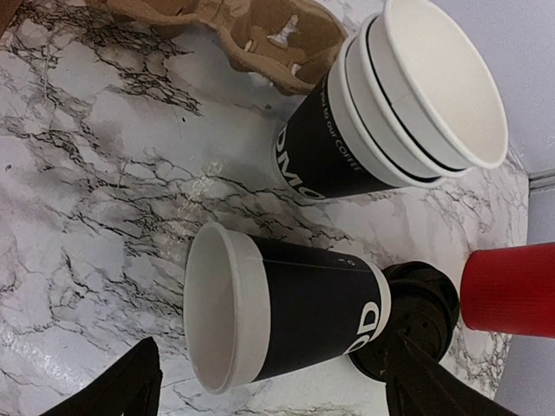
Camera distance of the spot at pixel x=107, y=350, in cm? 15.5
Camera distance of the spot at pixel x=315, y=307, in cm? 12.7
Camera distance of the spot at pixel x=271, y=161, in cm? 22.3
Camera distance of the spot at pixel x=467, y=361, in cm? 29.0
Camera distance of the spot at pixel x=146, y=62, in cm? 19.6
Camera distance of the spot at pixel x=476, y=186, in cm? 34.4
